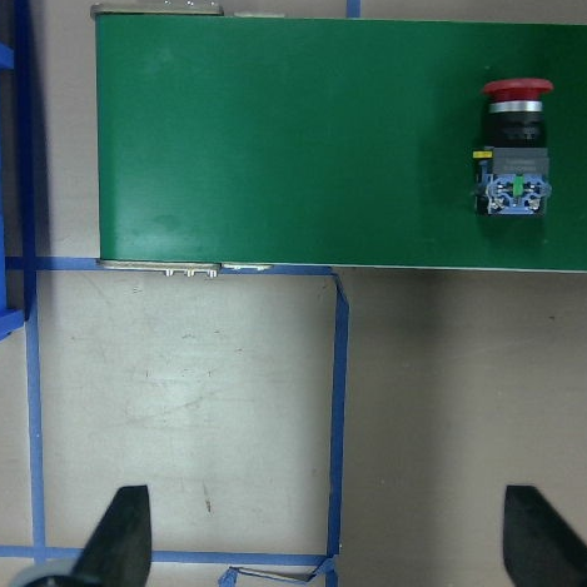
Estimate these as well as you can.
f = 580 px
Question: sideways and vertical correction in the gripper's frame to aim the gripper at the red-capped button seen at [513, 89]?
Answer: right 4.7 inches, then up 6.0 inches

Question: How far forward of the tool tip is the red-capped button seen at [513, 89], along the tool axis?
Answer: approx. 7.9 inches

